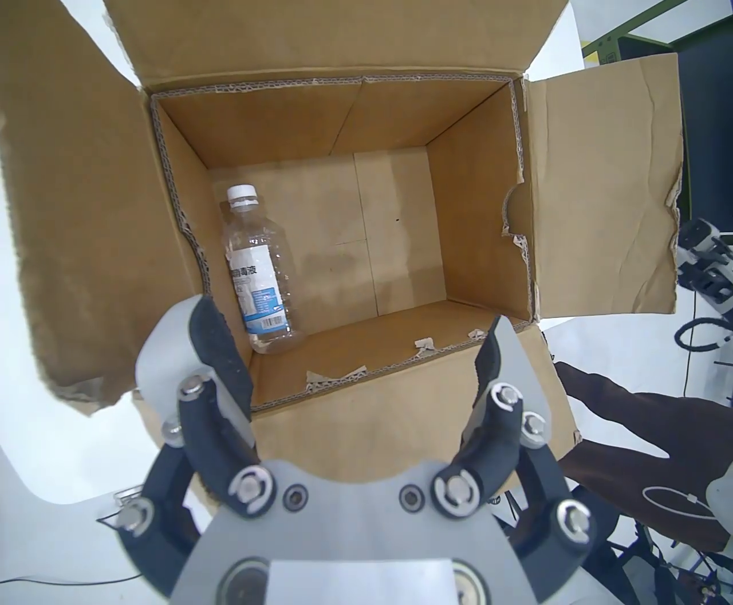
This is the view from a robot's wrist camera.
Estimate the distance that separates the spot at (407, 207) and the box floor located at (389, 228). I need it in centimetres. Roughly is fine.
4

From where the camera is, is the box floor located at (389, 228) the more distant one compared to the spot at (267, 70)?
yes

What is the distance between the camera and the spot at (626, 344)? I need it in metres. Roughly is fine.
1.52

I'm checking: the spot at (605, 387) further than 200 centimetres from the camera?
no

